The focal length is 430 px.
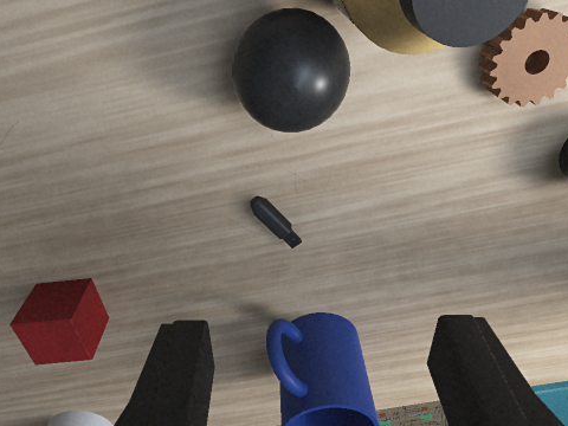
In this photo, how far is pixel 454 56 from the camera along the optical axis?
0.772 feet

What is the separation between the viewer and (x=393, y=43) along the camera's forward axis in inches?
5.54

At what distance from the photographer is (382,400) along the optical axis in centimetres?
40.4

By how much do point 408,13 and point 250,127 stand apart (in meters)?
0.149

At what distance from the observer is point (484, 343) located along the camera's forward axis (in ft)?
0.328

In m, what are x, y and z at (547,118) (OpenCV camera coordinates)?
(0.156, -0.056, 0.257)

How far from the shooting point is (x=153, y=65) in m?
0.232

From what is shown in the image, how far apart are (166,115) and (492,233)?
231mm

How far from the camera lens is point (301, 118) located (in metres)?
0.196

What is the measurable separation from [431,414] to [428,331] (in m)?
1.527

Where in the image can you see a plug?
[275,220]

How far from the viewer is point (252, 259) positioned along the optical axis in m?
0.307

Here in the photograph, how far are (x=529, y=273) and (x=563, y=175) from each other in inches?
3.26

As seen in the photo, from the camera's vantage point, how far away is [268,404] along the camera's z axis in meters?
0.400

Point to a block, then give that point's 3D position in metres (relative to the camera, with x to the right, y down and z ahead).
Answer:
[60,322], at (-0.144, 0.070, 0.277)

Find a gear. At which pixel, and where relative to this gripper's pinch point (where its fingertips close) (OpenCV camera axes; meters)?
(542, 64), offset (0.126, -0.112, 0.115)

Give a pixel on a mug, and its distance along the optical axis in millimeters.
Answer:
(320, 372), 293 millimeters

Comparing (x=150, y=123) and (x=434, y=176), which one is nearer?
(x=150, y=123)

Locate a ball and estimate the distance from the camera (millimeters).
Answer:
[291, 70], 181 millimeters

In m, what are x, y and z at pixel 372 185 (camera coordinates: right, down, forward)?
(0.056, -0.018, 0.277)

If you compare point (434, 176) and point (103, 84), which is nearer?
point (103, 84)
